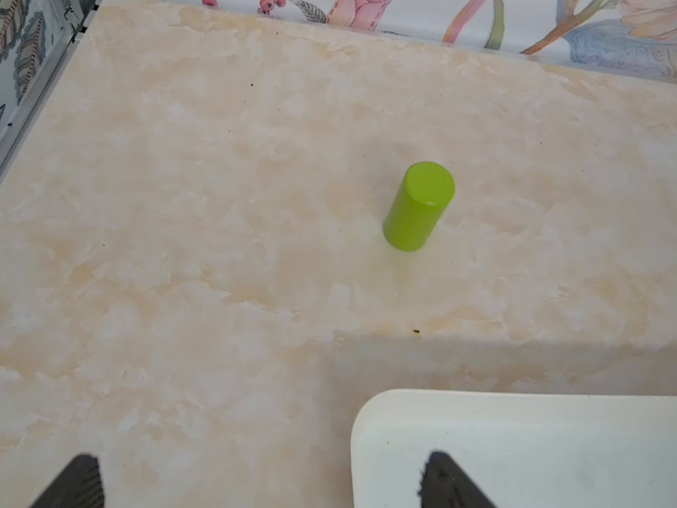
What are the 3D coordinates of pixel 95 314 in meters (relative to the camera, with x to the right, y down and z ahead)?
(-0.152, 0.035, 0.280)

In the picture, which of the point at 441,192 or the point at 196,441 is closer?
the point at 196,441

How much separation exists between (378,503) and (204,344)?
124 millimetres

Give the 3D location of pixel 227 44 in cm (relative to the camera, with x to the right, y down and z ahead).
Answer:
(-9.7, -17.0, 38.9)

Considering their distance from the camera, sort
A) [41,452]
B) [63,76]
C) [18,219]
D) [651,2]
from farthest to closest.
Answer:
[651,2], [63,76], [18,219], [41,452]

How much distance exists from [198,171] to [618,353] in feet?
0.952

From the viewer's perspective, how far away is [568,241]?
353mm

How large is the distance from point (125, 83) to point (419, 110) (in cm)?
23.9

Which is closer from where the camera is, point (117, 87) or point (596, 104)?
point (117, 87)

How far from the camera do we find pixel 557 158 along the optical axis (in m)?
0.384

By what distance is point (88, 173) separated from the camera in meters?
0.318

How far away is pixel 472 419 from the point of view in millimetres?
284

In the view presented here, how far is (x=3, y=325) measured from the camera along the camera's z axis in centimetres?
26.8

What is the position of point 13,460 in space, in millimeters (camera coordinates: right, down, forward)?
(-177, 105, 243)

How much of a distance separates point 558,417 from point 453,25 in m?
0.313

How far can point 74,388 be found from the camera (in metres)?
0.262

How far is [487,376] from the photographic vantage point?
0.305 metres

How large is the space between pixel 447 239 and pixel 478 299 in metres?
0.042

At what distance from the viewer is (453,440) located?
284 mm

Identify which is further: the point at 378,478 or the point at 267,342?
the point at 267,342

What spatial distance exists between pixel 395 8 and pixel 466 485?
41.7 cm

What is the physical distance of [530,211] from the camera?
0.360 meters

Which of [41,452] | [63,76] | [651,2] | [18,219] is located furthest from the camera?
[651,2]
